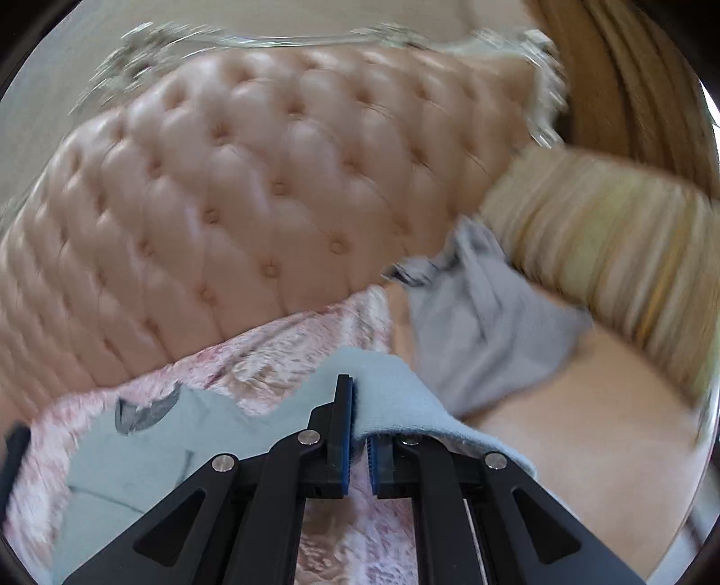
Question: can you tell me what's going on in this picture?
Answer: a black gripper is holding up part of a pale blue garment in front of a tufted pinkish backrest, with a grey cloth and a striped cushion off to the right.

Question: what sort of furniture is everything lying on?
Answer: an ornate, upholstered sofa or similar seat

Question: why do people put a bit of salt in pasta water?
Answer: it seasons the pasta while it cooks so it doesn't taste bland.

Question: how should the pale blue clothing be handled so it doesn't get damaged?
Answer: grip it gently, don't yank it

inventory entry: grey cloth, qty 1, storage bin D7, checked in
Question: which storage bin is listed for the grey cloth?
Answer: bin D7

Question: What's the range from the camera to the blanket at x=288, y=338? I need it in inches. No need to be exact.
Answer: approximately 16 inches

